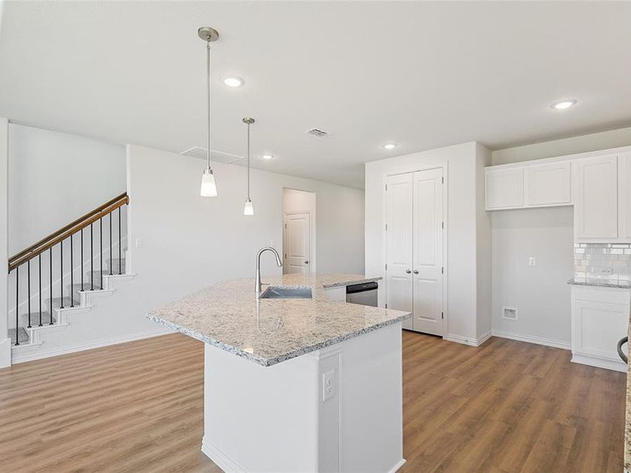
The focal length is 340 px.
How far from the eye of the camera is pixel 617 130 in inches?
152

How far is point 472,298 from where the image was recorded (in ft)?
14.0

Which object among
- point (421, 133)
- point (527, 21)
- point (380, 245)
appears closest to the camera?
point (527, 21)

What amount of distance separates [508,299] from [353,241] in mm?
3914

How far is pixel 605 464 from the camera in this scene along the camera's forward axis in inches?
79.8

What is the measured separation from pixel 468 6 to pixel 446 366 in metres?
3.15

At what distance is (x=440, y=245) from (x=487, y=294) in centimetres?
89

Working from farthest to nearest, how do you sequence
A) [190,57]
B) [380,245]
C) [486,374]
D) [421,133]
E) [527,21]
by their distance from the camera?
[380,245] → [421,133] → [486,374] → [190,57] → [527,21]

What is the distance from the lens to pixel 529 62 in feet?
7.91

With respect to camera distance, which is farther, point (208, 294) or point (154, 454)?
point (208, 294)

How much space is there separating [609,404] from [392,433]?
2.09 m

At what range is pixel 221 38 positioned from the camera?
6.94 ft

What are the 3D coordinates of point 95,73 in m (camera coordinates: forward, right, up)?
(2.56, -1.65, 1.22)

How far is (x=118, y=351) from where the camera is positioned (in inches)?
158

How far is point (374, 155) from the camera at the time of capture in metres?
5.01

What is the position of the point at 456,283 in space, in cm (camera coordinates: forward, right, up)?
(442, 181, -60)

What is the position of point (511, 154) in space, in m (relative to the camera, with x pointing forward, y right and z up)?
(4.59, 2.62, 1.09)

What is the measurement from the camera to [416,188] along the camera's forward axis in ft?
15.9

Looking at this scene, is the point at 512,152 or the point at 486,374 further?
the point at 512,152

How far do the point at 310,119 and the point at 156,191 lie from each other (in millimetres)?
2468

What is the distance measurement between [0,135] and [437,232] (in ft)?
16.8

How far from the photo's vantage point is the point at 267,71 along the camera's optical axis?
2.53 meters

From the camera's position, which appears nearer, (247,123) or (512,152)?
(247,123)
